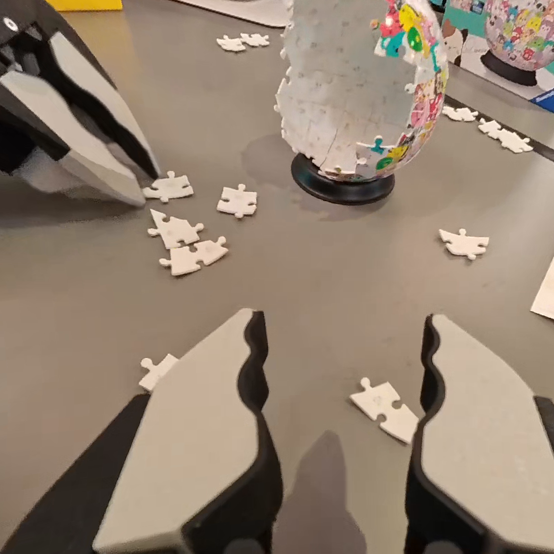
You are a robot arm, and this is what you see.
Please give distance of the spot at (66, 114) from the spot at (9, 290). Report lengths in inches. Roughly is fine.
Best guess: 4 inches.
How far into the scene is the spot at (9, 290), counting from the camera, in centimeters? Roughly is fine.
Approximately 26 centimeters.
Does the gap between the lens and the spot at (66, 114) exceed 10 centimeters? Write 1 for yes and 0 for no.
1
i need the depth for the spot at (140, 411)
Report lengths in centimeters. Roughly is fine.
About 9 centimeters from the camera.
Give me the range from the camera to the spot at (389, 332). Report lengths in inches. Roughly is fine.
Somewhere near 9 inches.
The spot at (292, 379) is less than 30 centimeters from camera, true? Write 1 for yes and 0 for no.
1
